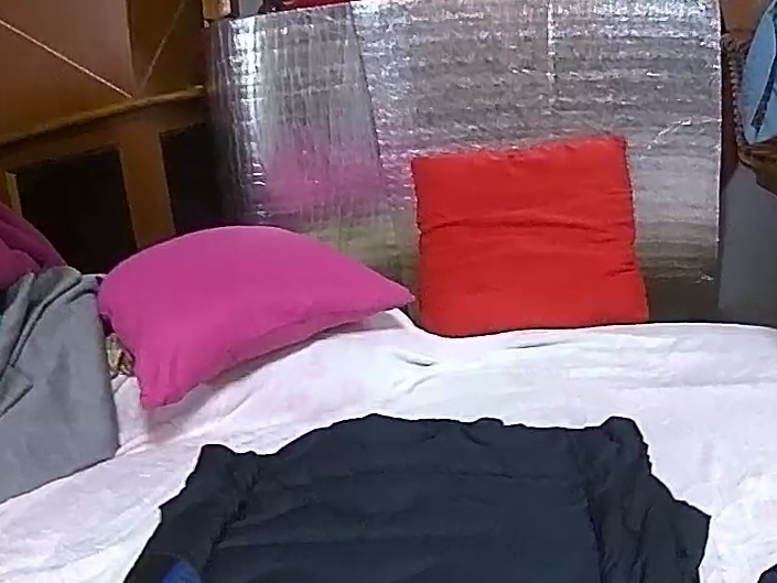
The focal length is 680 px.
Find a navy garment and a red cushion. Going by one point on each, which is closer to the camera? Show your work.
Navy garment: at (439, 558), depth ≈ 50.5 cm
Red cushion: at (527, 233), depth ≈ 115.2 cm
Depths: 50.5 < 115.2
Closer to the camera: navy garment
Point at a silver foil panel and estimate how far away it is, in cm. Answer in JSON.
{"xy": [461, 62], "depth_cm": 116.2}
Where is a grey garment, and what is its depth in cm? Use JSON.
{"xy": [42, 392], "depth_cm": 79.1}
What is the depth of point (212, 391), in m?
0.878
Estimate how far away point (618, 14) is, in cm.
108.8
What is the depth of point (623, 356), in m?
0.946
